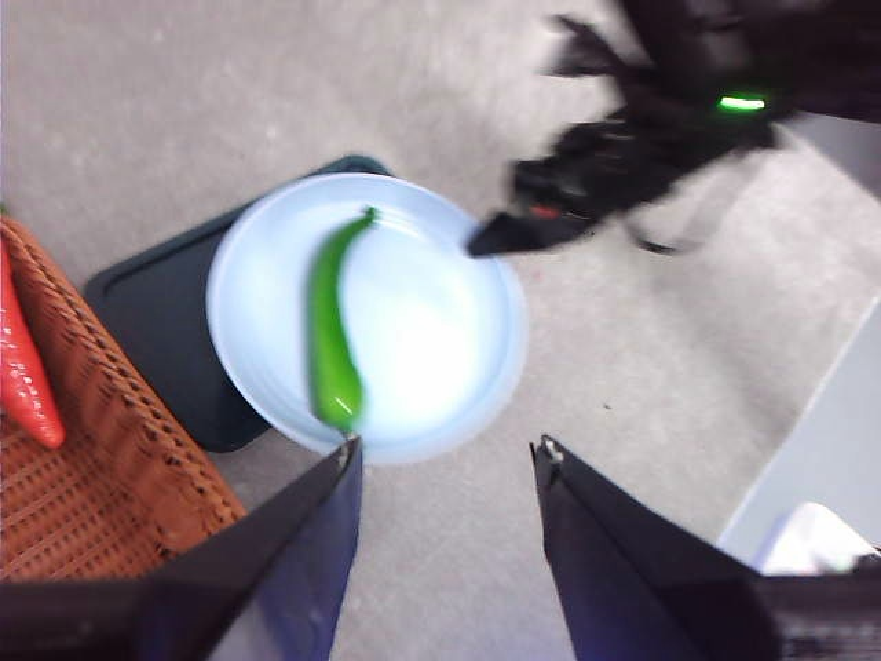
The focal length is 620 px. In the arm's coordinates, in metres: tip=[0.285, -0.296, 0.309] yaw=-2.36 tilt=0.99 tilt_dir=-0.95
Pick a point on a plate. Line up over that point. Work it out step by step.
Plate: at (441, 344)
Spot straight below the gripper: (332, 656)
Gap right in the image: about 0.045 m
Gap up in the image: about 0.173 m
Image right, in the arm's axes = (cos(yaw), sin(yaw)) = (cos(-2.36), sin(-2.36)) = (-0.710, -0.704)
Image up, in the arm's axes = (-sin(yaw), cos(yaw)) = (0.704, -0.710)
Move = gap right * image right + gap up * image up = 0.045 * (-0.710, -0.704) + 0.173 * (0.704, -0.710) = (0.090, -0.155) m
New position = tip + move = (0.285, -0.296) + (0.090, -0.155) = (0.375, -0.451) m
Distance to move = sqrt(0.090^2 + (-0.155)^2) = 0.179 m
Lined up before moving (within 0.02 m)? 0.179 >= 0.02, so no
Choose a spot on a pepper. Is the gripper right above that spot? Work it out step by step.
Pepper: at (331, 331)
Spot straight below the gripper: (332, 656)
Gap right in the image: about -0.027 m
Gap up in the image: about 0.158 m
Image right, in the arm's axes = (cos(yaw), sin(yaw)) = (cos(-2.36), sin(-2.36)) = (-0.710, -0.704)
Image up, in the arm's axes = (-sin(yaw), cos(yaw)) = (0.704, -0.710)
Move = gap right * image right + gap up * image up = -0.027 * (-0.710, -0.704) + 0.158 * (0.704, -0.710) = (0.130, -0.093) m
New position = tip + move = (0.285, -0.296) + (0.130, -0.093) = (0.415, -0.389) m
Distance to move = sqrt(0.130^2 + (-0.093)^2) = 0.160 m
Lined up (within 0.02 m)? 0.160 >= 0.02, so no
